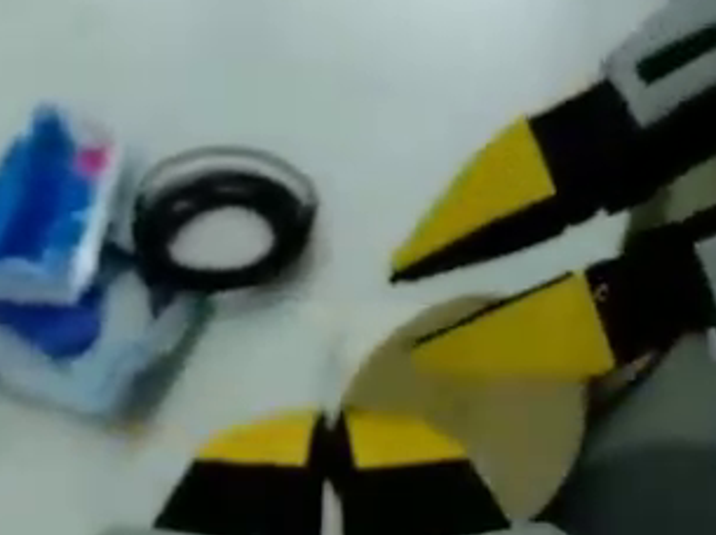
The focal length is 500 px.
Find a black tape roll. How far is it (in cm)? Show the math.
Location: (179, 188)
Endpoints: (132, 220), (313, 220)
Size in the image = 313 - 132 = 181 px
Physical size ≈ 11.0 cm
Depth = focal length * physical size / size in the image = 500 * 11.0 / 181 = 30.4 cm
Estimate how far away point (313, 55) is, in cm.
43.8
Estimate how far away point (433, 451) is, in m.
0.084
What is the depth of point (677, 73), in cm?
8.7
